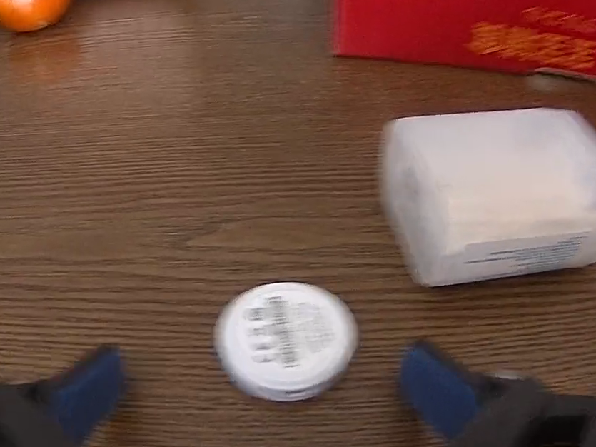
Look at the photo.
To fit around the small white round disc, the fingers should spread 4 centimetres.
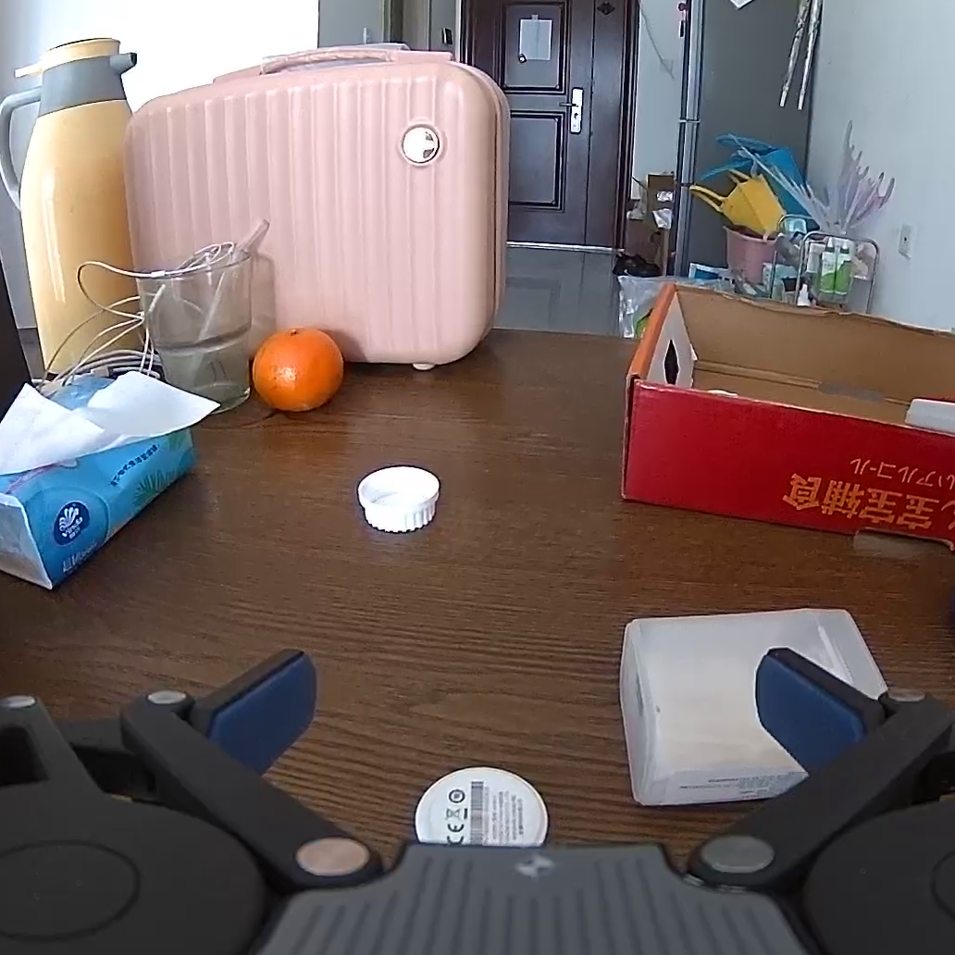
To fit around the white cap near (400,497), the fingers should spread 4 centimetres.
